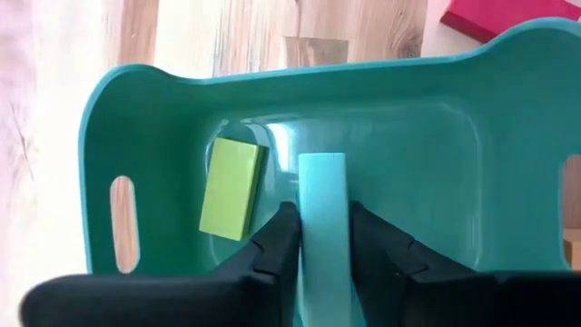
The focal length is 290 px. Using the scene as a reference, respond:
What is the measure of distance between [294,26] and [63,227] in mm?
225

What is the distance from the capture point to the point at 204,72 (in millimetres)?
197

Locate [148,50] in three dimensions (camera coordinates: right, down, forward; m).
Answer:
(-0.100, -0.080, 0.202)

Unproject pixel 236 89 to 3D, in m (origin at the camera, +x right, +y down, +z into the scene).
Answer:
(-0.029, -0.040, 0.152)

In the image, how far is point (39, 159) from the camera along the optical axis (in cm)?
22.0

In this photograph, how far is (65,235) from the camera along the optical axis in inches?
8.71

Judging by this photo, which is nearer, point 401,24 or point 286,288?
point 286,288

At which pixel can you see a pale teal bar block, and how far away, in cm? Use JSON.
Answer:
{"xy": [323, 196], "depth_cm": 9.3}

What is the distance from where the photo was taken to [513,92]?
0.436 ft

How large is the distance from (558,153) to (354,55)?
11.4 cm

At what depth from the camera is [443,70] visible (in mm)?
136

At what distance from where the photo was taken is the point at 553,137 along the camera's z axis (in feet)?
0.412

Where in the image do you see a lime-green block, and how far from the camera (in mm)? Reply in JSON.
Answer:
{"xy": [231, 189], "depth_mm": 178}

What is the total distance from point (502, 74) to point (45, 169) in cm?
29.7

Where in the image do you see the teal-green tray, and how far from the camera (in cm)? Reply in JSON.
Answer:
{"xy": [271, 77], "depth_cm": 13.8}

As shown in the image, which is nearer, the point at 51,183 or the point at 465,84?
the point at 465,84

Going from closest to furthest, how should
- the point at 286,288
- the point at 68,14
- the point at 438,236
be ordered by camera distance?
1. the point at 286,288
2. the point at 438,236
3. the point at 68,14

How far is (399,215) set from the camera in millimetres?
179

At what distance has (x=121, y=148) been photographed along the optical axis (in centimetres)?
14.2

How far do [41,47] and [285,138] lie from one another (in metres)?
0.195
